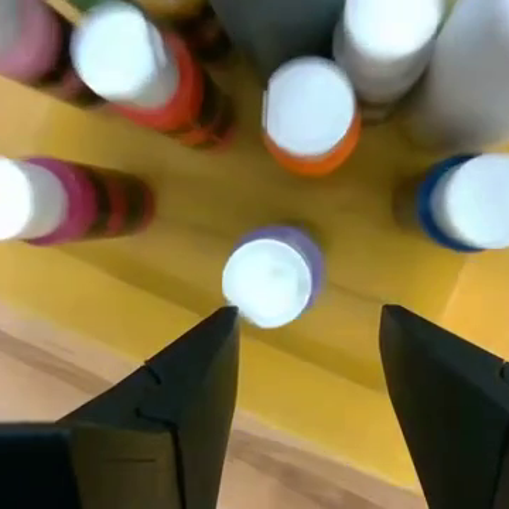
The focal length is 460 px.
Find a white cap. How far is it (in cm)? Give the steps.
Position in the image: (10, 198)
Edges: (9, 160), (9, 239)
Apparent span = 239 - 160 = 79 px
Real span ~ 2.5 cm
Distance = focal length * real span / apparent span = 460 * 2.5 / 79 = 14.6 cm
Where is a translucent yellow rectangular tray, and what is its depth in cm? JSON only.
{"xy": [126, 290], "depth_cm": 25.0}
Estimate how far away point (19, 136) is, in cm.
25.1
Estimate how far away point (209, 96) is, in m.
0.184
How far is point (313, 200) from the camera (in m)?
0.233
